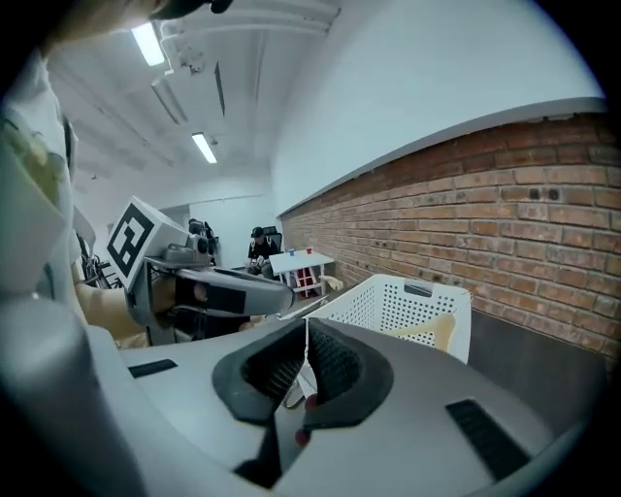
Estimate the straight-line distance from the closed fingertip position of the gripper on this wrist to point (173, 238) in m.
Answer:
0.139

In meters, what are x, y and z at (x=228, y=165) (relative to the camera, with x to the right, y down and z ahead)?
(-2.255, -2.302, 3.610)

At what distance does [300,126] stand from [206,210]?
11.565 ft

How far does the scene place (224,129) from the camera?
2124mm

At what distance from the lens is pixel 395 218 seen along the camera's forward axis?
0.742 m

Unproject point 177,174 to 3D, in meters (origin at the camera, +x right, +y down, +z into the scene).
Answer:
(-3.691, -2.032, 3.101)

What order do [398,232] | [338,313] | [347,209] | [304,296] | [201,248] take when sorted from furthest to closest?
1. [304,296]
2. [347,209]
3. [398,232]
4. [338,313]
5. [201,248]

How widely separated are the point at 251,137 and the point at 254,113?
0.792 metres

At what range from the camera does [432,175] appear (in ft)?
1.619

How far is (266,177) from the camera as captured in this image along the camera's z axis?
401.1cm

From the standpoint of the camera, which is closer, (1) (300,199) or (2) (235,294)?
(2) (235,294)

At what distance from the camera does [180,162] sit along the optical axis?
3.021 meters

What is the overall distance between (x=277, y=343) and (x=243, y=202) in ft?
14.540

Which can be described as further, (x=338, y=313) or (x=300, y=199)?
(x=300, y=199)

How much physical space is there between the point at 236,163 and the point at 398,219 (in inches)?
176.68

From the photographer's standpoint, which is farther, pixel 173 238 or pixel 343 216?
pixel 343 216

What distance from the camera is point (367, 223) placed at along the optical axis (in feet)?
3.180

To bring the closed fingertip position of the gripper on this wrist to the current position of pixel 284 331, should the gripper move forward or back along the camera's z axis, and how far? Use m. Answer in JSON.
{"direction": "back", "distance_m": 0.023}

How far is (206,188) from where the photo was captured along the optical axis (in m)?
3.491

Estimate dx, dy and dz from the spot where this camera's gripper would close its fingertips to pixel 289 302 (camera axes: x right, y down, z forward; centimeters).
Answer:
(-1.0, 0.0, 2.5)

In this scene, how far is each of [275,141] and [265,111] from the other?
0.887 m

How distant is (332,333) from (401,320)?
0.418m

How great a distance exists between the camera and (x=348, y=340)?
0.236ft

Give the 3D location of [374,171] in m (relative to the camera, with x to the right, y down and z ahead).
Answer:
(0.417, -0.465, 0.814)

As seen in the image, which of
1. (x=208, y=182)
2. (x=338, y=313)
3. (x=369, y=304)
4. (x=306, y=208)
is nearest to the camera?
(x=338, y=313)

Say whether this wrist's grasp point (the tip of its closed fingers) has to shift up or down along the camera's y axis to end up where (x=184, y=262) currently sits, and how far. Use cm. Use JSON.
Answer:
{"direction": "up", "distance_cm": 3.7}

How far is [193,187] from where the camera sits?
3.359 meters
